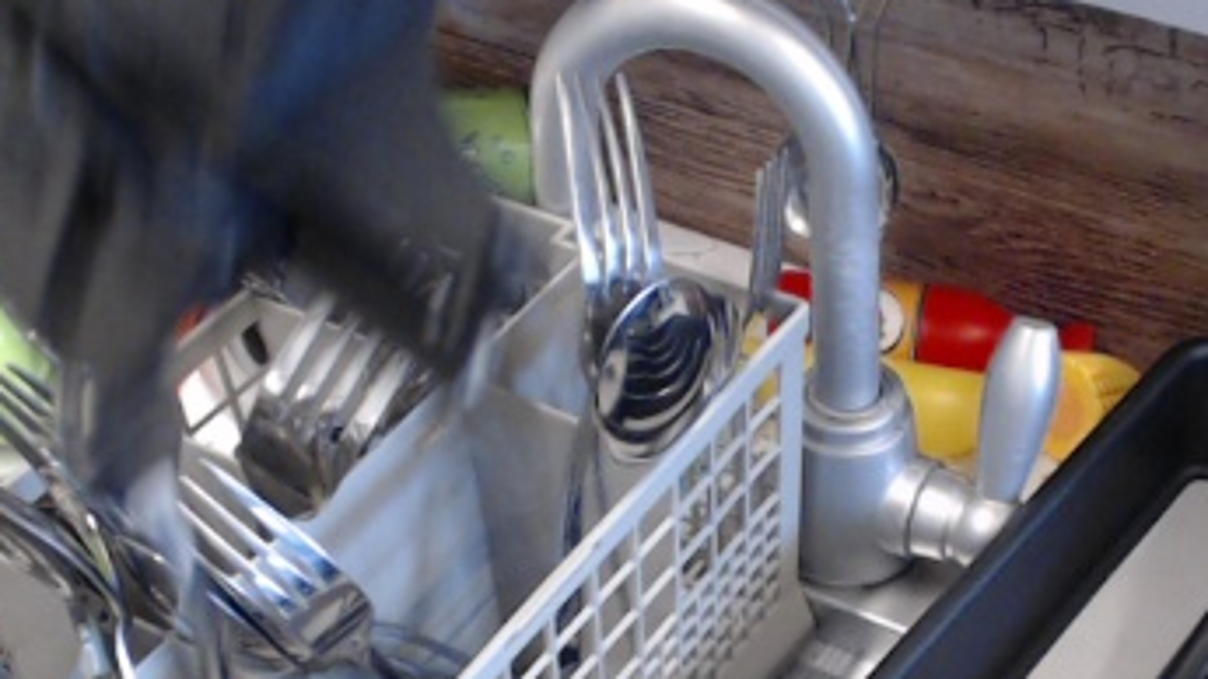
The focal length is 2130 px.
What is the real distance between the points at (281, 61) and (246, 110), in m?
0.009
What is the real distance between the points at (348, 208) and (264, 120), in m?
0.02
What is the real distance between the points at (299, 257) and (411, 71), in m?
0.03
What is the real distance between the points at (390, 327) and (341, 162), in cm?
2.8
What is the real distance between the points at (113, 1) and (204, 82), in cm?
1.4
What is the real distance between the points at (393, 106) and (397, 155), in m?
0.008
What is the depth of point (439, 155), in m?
0.26
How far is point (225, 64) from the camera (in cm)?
24.9
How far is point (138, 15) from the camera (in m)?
0.25
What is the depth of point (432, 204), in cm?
25.8
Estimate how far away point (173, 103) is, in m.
0.27
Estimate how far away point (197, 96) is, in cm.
25.3
